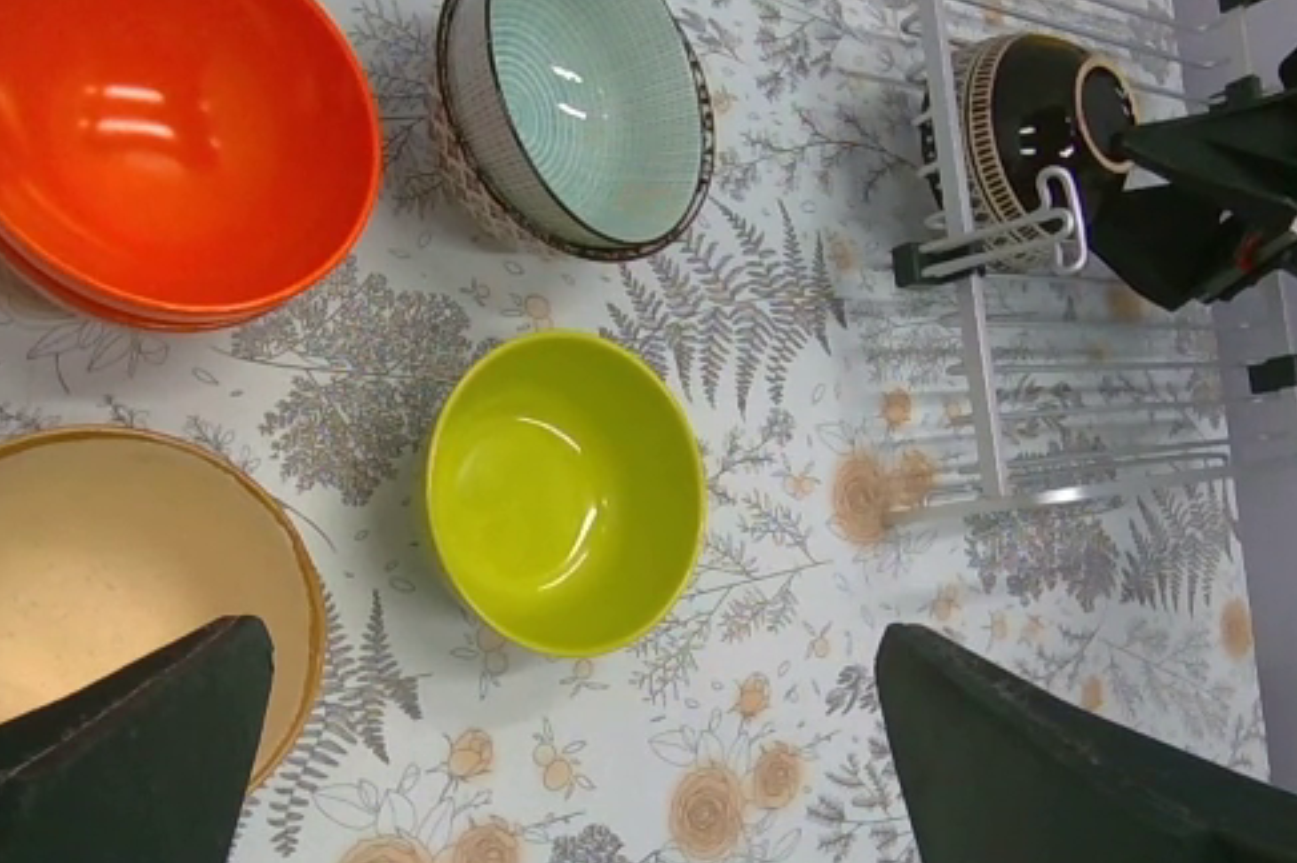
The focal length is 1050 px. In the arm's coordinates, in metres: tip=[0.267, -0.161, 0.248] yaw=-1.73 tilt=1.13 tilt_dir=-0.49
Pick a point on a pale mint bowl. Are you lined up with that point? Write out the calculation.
Pale mint bowl: at (576, 83)
Where the gripper would land, going straight down: (179, 662)
Gap right in the picture ≈ 0.113 m
Gap up in the picture ≈ 0.212 m
Picture right, in the arm's axes = (cos(yaw), sin(yaw)) = (cos(-1.73), sin(-1.73)) = (-0.159, -0.987)
Picture up, in the arm's axes = (-sin(yaw), cos(yaw)) = (0.987, -0.159)
Move = gap right × picture right + gap up × picture up = 0.113 × (-0.159, -0.987) + 0.212 × (0.987, -0.159) = (0.191, -0.145) m
Goal = tip + move = (0.267, -0.161) + (0.191, -0.145) = (0.458, -0.306) m
Length of the move = √(0.191² + (-0.145)²) = 0.240 m
Lined up (within 0.02 m)? 0.240 ≥ 0.02, so no
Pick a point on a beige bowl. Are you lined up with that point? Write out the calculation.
Beige bowl: at (70, 589)
Where the gripper would land, going straight down: (179, 662)
Gap right in the picture ≈ -0.036 m
Gap up in the picture ≈ 0.021 m
Picture right, in the arm's axes = (cos(yaw), sin(yaw)) = (cos(-1.73), sin(-1.73)) = (-0.159, -0.987)
Picture up, in the arm's axes = (-sin(yaw), cos(yaw)) = (0.987, -0.159)
Move = gap right × picture right + gap up × picture up = -0.036 × (-0.159, -0.987) + 0.021 × (0.987, -0.159) = (0.026, 0.032) m
Goal = tip + move = (0.267, -0.161) + (0.026, 0.032) = (0.293, -0.129) m
Length of the move = √(0.026² + 0.032²) = 0.041 m
Lined up (within 0.02 m)? 0.041 ≥ 0.02, so no
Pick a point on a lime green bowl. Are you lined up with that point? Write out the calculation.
Lime green bowl: at (563, 488)
Where the gripper would land, going straight down: (179, 662)
Gap right in the picture ≈ 0.137 m
Gap up in the picture ≈ 0.069 m
Picture right, in the arm's axes = (cos(yaw), sin(yaw)) = (cos(-1.73), sin(-1.73)) = (-0.159, -0.987)
Picture up, in the arm's axes = (-sin(yaw), cos(yaw)) = (0.987, -0.159)
Move = gap right × picture right + gap up × picture up = 0.137 × (-0.159, -0.987) + 0.069 × (0.987, -0.159) = (0.046, -0.146) m
Goal = tip + move = (0.267, -0.161) + (0.046, -0.146) = (0.313, -0.307) m
Length of the move = √(0.046² + (-0.146)²) = 0.153 m
Lined up (within 0.02 m)? 0.153 ≥ 0.02, so no
